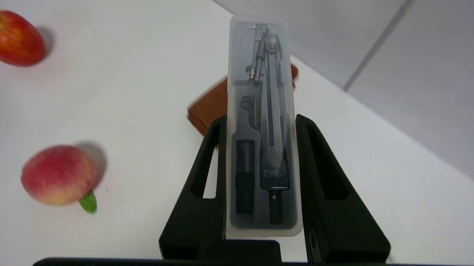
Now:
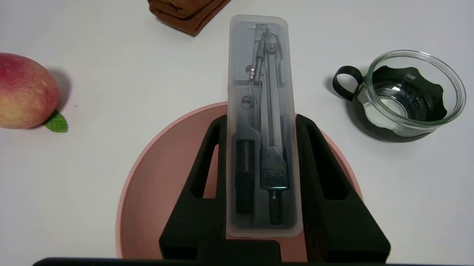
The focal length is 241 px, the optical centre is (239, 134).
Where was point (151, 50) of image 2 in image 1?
[181, 149]
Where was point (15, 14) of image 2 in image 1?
[76, 74]
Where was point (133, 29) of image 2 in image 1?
[171, 121]
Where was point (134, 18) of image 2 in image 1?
[174, 109]
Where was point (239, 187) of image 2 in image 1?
on the gripper
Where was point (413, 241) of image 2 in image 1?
out of view
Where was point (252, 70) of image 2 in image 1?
moved
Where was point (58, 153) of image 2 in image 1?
[83, 233]
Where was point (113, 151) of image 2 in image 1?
[128, 245]
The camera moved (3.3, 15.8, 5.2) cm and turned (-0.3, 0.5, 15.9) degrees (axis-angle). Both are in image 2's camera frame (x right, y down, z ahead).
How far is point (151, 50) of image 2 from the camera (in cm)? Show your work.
In image 1: (181, 149)
Lens distortion: small
With the camera's turn undone = (181, 149) rotated by (0.3, -0.5, -15.9) degrees = (185, 163)
Shift in y = 163 - 50 = 113 px
Pixels from centre = 163 - 134 = 29 px
Depth = (focal length * move down - pixels from centre * move ahead) / shift = (241 * 15.8 - 29 * 5.2) / 113 = (3807.8 - 150.8) / 113 = 3657 / 113 = 32.4 cm
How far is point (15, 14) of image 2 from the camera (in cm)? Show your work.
In image 1: (76, 74)
Lens distortion: small
With the camera's turn undone = (76, 74) rotated by (0.3, -0.5, -15.9) degrees = (62, 120)
Shift in y = 120 - 14 = 106 px
Pixels from centre = 120 - 134 = -14 px
Depth = (focal length * move down - pixels from centre * move ahead) / shift = (241 * 15.8 - (-14) * 5.2) / 106 = (3807.8 - (-72.8)) / 106 = 3880.6 / 106 = 36.6 cm
